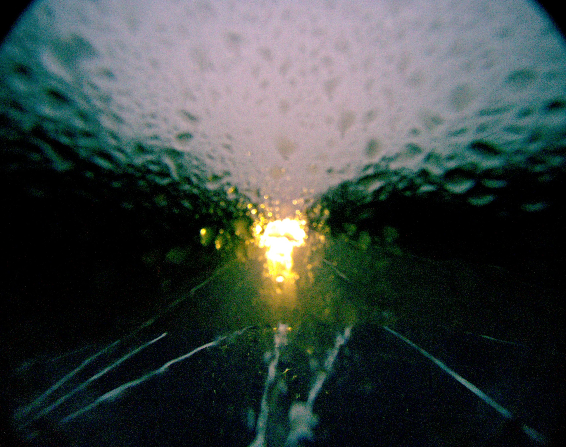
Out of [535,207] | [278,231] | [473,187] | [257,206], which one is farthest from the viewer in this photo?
[257,206]

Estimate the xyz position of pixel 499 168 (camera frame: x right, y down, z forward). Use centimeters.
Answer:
(1088, -287, 1003)

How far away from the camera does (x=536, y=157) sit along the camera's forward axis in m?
8.39

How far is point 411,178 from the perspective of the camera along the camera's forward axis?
62.4 feet

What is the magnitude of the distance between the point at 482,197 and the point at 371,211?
1372 centimetres

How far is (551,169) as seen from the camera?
7619mm

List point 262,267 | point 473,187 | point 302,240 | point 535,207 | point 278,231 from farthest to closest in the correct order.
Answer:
point 278,231 > point 302,240 > point 473,187 > point 535,207 > point 262,267

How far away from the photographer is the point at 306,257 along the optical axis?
9384 mm

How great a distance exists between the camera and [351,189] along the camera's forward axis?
42.3 meters

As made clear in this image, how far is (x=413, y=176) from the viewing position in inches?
699

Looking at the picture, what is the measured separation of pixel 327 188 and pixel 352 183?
1957 centimetres

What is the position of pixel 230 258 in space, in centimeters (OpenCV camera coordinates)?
(-277, 170, 1033)

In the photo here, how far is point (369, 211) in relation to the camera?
24090mm

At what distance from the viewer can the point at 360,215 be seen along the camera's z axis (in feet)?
87.0

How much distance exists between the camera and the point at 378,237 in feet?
61.5

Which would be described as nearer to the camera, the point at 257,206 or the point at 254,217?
the point at 254,217

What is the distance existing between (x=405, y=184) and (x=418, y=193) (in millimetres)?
3997

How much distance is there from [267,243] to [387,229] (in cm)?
1963

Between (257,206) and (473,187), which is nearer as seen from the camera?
(473,187)

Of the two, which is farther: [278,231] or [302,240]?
[278,231]

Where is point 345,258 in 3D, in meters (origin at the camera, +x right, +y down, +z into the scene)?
(2.83, 1.51, 9.16)

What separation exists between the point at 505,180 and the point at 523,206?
248cm

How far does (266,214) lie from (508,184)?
206 ft
